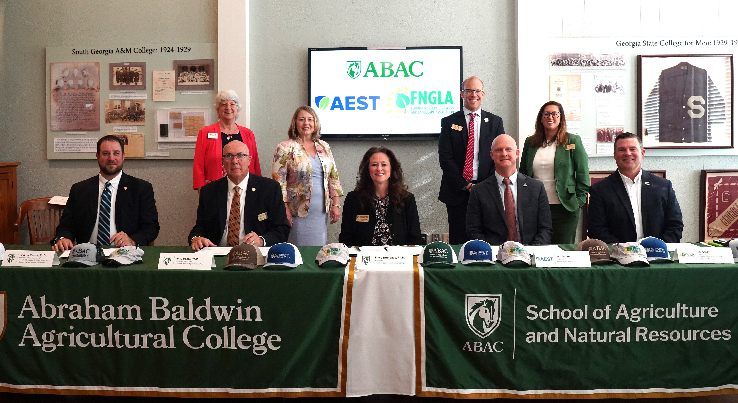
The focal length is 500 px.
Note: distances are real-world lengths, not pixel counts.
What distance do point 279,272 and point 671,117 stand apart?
4.11m

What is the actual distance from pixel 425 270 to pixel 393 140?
276 cm

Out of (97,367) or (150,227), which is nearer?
(97,367)

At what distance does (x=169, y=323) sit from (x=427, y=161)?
307 cm

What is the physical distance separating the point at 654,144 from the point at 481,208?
8.72 feet

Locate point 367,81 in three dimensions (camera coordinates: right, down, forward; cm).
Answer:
(-1, -108, 445)

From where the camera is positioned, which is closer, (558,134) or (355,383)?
(355,383)

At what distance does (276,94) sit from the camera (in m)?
4.53

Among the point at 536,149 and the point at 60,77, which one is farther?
the point at 60,77

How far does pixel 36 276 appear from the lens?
1928mm

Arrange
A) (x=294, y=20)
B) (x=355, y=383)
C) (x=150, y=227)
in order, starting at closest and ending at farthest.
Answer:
(x=355, y=383), (x=150, y=227), (x=294, y=20)

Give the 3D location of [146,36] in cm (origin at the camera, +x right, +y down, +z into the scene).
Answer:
(-204, -151, 454)

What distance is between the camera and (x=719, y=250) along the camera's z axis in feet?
6.46

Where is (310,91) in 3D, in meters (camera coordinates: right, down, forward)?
(-0.52, -0.99, 4.46)

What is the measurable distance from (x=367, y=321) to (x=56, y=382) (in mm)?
1223

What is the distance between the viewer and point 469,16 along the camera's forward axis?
443cm

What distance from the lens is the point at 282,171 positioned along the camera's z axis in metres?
3.57

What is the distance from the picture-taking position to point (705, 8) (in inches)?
175

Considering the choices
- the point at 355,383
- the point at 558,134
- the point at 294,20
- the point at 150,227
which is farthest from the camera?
the point at 294,20

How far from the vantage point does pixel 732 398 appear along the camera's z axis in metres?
2.10

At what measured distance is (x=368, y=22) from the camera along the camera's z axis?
4.46m

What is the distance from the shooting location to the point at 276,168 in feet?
11.7

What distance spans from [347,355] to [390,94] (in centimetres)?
303
